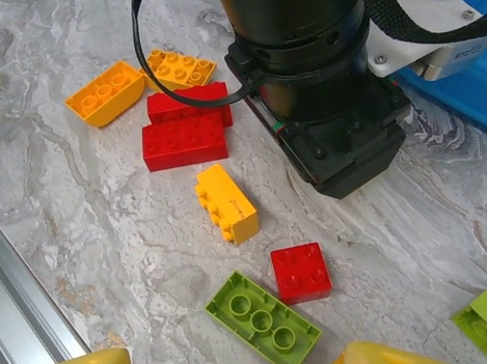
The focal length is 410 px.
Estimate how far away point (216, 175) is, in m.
0.276
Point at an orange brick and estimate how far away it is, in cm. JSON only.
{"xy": [105, 92], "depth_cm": 34.7}
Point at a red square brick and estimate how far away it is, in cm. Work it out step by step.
Position in the image: (301, 271)
Opposite edges: (295, 245), (307, 301)
Size in the image = √((307 - 295)² + (301 - 245)²) = 57 px
Physical size ≈ 3.5 cm
Depth = focal length · physical size / size in the image = 410 · 3.5 / 57 = 25.2 cm
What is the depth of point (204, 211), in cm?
30.0
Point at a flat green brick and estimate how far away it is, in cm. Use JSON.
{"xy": [263, 323], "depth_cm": 24.1}
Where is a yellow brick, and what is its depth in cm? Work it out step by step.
Position in the image: (226, 203)
Opposite edges: (202, 170), (249, 237)
Size in the image = √((249 - 202)² + (237 - 170)²) = 82 px
Physical size ≈ 5.6 cm
Depth = focal length · physical size / size in the image = 410 · 5.6 / 82 = 28.0 cm
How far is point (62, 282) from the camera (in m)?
0.285
